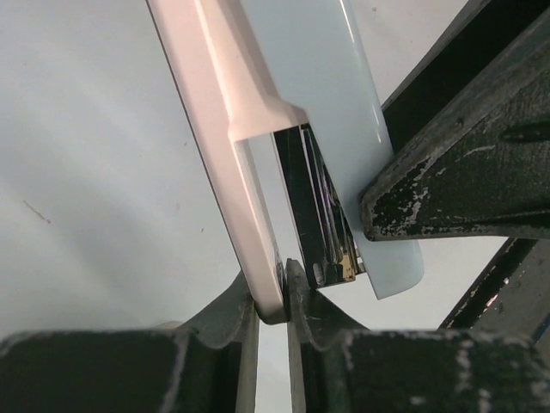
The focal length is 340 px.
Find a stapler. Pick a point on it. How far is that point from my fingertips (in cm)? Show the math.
Where the fingertips would meet: pixel (273, 249), depth ≈ 14.9 cm
Stapler: pixel (260, 69), depth ≈ 8.0 cm
Ahead = object depth − fingertip depth = 8.0 − 14.9 = -6.9 cm
Right of the fingertips ≈ -0.2 cm
Down from the fingertips ≈ -5.1 cm
Total distance = √(ahead² + right² + down²) = √((-6.9)² + (-0.2)² + (-5.1)²) = 8.6 cm
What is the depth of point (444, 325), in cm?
3.3
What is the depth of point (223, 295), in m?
0.091
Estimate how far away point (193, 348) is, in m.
0.037
